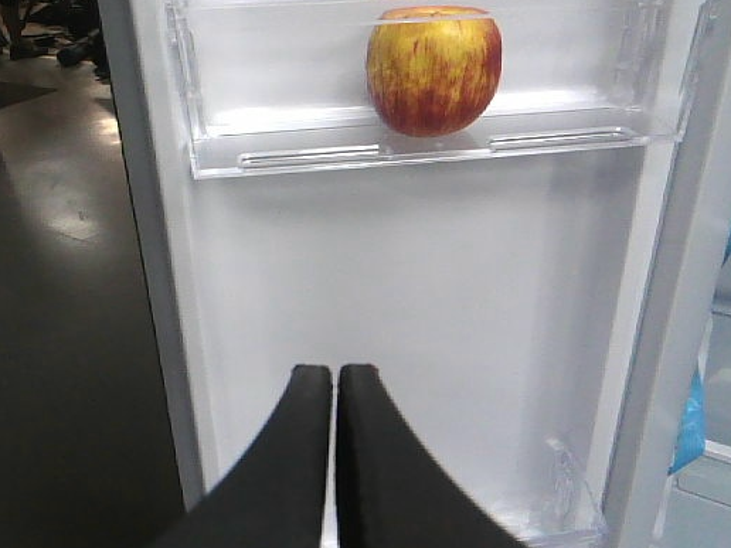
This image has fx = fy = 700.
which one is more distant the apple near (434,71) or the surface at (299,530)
The apple near (434,71).
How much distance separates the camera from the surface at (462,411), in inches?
22.5 in.
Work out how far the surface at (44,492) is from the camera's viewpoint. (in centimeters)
145.2 cm.
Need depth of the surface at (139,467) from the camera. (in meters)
1.555 m.
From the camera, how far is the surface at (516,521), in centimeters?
62.3 cm.
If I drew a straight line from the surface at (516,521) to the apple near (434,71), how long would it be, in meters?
0.428 m.
